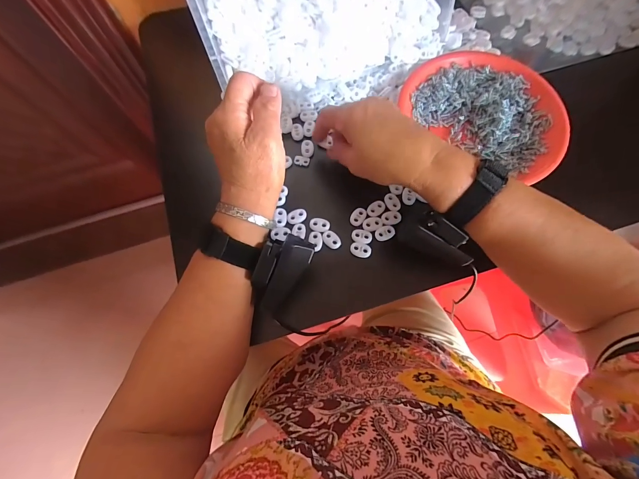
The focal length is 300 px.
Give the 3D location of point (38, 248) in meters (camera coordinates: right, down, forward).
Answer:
(-1.075, 0.036, 1.139)

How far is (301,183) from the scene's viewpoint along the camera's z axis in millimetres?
358

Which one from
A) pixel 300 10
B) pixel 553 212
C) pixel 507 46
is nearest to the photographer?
pixel 553 212

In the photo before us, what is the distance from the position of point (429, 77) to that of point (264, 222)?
11.53 inches

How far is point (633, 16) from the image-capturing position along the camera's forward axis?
422 millimetres

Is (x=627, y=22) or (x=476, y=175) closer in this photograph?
(x=476, y=175)

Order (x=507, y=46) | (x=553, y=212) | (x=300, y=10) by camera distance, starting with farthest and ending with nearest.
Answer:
1. (x=507, y=46)
2. (x=300, y=10)
3. (x=553, y=212)

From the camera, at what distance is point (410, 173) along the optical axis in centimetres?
26.0

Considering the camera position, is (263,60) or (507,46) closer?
(263,60)

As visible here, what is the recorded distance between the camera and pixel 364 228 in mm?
336

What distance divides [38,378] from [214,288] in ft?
4.723

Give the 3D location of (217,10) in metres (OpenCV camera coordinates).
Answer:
(-0.113, -0.253, 0.329)

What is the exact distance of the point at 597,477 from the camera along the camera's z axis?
164 mm

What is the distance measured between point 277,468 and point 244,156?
22.3 centimetres

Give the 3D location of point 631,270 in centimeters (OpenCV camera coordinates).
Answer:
(23.2, 2.3, 22.2)

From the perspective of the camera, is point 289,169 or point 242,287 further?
point 289,169

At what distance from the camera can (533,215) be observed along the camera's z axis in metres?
0.244

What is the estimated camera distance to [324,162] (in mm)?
367

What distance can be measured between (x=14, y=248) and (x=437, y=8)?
4.880ft

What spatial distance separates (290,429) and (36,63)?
872 millimetres

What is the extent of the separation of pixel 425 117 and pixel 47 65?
0.801 meters

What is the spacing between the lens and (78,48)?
17.67 inches

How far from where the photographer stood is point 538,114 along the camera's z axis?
36.3 cm
